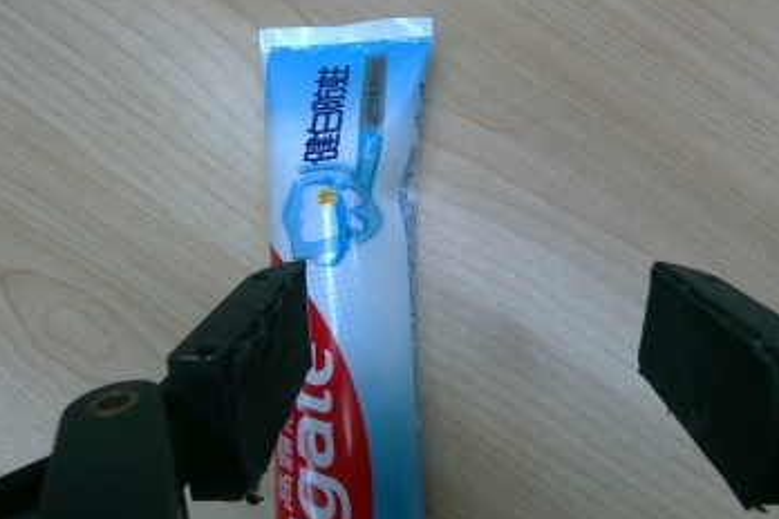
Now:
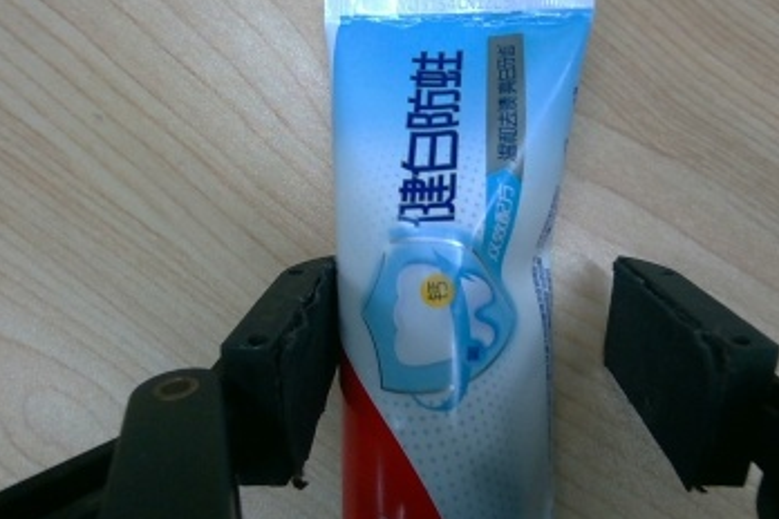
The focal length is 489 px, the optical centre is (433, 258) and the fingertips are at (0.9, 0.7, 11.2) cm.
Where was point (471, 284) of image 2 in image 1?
[348, 194]
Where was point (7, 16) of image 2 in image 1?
[37, 54]
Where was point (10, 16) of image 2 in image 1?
[39, 54]
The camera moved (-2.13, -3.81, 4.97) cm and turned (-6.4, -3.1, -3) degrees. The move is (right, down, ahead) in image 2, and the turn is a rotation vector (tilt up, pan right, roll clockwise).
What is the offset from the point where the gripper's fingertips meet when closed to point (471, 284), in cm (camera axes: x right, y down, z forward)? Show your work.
Same point in image 1: (348, 194)
Lens distortion: small
With the camera's turn undone = (348, 194) rotated by (6.4, 3.1, 3) degrees = (378, 134)
Parallax in y = 134 - 284 = -150 px
Pixels from centre = 134 - 258 = -124 px
Depth = (focal length · move down - pixels from centre · move ahead) / parallax = (489 · (-3.81) - (-124) · 4.97) / (-150) = (-1863.09 - (-616.28)) / (-150) = -1246.81 / (-150) = 8.3 cm
Right of the camera = (x - centre x) · depth / focal length = (471 - 433) · 8.3 / 489 = 0.6 cm
Down from the camera = (y - centre y) · depth / focal length = (284 - 258) · 8.3 / 489 = 0.4 cm
From the fingertips = (right, down, depth) - fingertips = (0.6, 0.4, 8.3) - (0.9, 0.7, 11.2) = (-0.3, -0.3, -2.9) cm
Between the fingers? maybe
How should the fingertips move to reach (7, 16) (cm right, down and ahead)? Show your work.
Same point in image 1: (37, 54)
Lens distortion: small
With the camera's turn undone = (37, 54) rotated by (6.4, 3.1, 3) degrees = (71, -24)
Parallax in x = 71 - 7 = 64 px
Pixels from centre = 71 - 433 = -362 px
Depth = (focal length · move right - pixels from centre · move ahead) / parallax = (489 · (-2.13) - (-362) · 4.97) / 64 = (-1041.57 - (-1799.14)) / 64 = 757.57 / 64 = 11.8 cm
Right of the camera = (x - centre x) · depth / focal length = (7 - 433) · 11.8 / 489 = -10.3 cm
Down from the camera = (y - centre y) · depth / focal length = (16 - 258) · 11.8 / 489 = -5.8 cm
From the fingertips = (right, down, depth) - fingertips = (-10.3, -5.8, 11.8) - (0.9, 0.7, 11.2) = (-11.2, -6.5, 0.6) cm
Between the fingers? no
